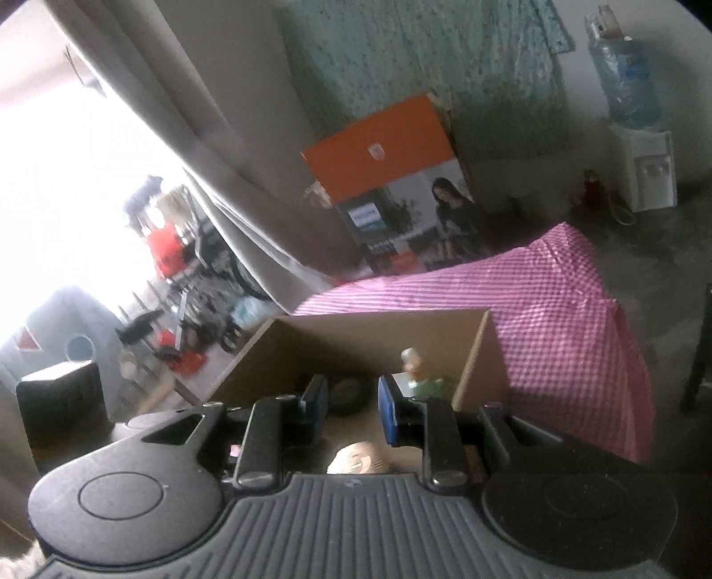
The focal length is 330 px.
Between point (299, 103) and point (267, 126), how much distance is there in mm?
337

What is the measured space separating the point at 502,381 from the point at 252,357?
12.46 inches

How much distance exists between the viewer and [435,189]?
0.954 m

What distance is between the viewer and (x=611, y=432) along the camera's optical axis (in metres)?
0.209

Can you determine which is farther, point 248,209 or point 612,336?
point 248,209

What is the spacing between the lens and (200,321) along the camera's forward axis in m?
1.910

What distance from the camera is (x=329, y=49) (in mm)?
1271

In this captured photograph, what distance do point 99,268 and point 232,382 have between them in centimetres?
204.0

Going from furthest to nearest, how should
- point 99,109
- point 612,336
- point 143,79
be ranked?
1. point 99,109
2. point 143,79
3. point 612,336

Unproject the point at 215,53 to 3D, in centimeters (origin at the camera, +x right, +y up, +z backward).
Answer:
(-60.2, 107.9, -104.8)

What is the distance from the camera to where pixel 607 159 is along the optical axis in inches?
42.85

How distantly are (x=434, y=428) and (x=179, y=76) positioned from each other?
60.87 inches

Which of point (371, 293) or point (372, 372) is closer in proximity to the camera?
point (372, 372)

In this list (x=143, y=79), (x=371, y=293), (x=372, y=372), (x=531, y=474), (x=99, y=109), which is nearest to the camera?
(x=531, y=474)

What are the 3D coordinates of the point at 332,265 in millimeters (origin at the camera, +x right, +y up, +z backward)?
(-98, 164, -1463)

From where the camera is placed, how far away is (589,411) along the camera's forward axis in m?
0.237

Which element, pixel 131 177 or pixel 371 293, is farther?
pixel 131 177

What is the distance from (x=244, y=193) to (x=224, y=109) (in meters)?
0.378

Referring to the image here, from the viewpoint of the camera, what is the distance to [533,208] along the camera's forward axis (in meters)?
1.406

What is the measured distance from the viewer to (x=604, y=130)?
1012 millimetres

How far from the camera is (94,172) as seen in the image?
64.58 inches

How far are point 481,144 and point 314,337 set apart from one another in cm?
135.7

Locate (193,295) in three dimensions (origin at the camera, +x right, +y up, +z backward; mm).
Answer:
(-848, 34, -1611)
